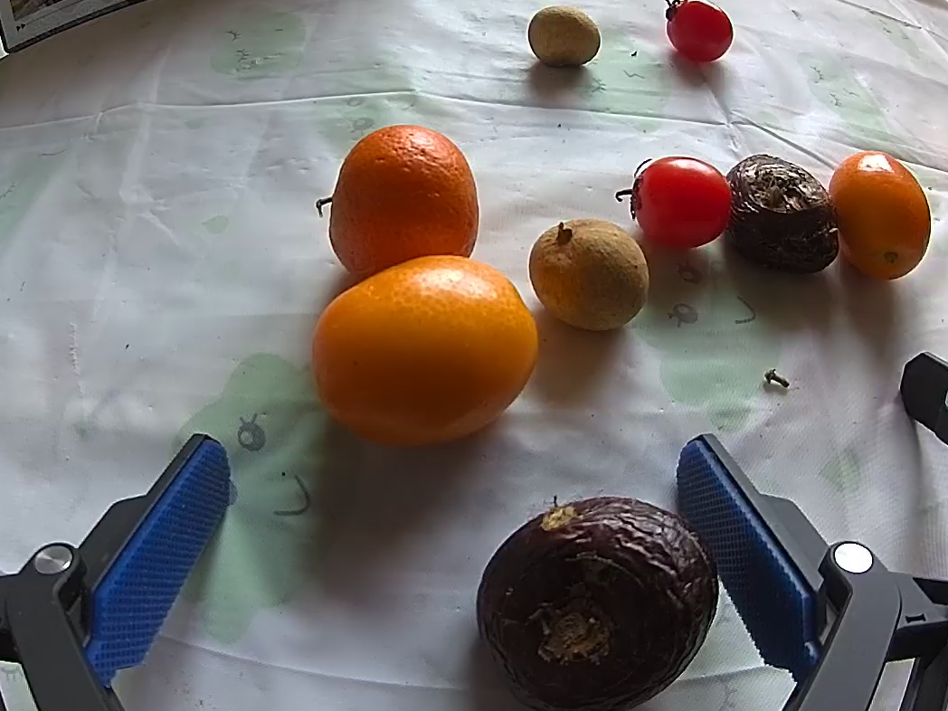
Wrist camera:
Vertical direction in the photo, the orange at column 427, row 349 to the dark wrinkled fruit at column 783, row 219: up.
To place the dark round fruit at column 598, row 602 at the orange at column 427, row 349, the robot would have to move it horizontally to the left in the image.
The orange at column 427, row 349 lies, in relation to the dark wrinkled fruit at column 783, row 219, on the left side of it in the image.
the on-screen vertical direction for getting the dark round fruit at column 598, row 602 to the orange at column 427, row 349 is up
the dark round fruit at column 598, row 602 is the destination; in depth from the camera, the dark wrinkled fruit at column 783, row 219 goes closer
